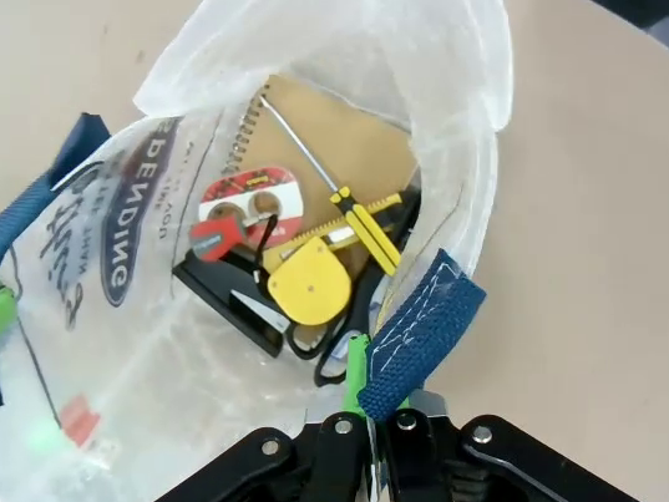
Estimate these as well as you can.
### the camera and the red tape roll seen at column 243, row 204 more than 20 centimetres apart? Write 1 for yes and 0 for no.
1

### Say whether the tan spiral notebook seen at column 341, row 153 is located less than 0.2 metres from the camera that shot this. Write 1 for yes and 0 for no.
0

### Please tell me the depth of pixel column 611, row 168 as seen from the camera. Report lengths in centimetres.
34.5

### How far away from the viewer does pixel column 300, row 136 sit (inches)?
14.5

